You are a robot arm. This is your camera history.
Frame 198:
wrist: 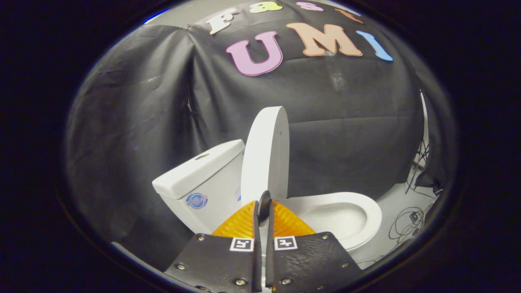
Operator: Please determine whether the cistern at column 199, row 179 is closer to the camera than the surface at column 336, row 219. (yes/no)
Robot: Yes
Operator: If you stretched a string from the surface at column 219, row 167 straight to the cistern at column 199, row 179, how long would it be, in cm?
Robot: 7.6
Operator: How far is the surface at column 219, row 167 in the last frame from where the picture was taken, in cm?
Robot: 33.0
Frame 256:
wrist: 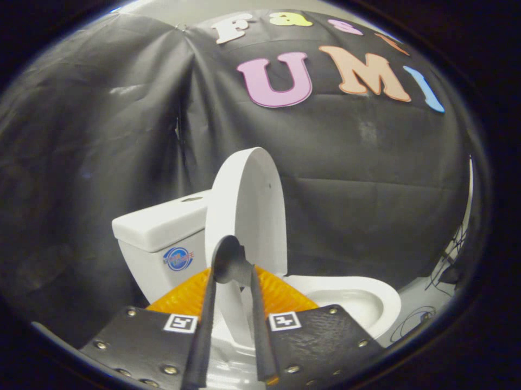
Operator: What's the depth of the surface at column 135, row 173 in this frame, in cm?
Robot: 45.8
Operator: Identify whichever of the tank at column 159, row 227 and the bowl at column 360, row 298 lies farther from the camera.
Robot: bowl
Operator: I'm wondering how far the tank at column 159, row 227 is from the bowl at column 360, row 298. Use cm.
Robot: 51.6
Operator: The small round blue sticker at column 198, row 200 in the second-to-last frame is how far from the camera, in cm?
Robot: 23.7
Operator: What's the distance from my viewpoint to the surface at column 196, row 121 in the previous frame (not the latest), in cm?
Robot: 66.2
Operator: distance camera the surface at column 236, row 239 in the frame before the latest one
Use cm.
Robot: 6.7
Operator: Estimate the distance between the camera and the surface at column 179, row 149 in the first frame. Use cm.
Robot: 54.7
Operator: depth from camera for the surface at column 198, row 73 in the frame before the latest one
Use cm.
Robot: 62.3
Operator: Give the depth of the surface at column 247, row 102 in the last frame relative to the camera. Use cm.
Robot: 69.8
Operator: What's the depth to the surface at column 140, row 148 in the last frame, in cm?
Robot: 46.6
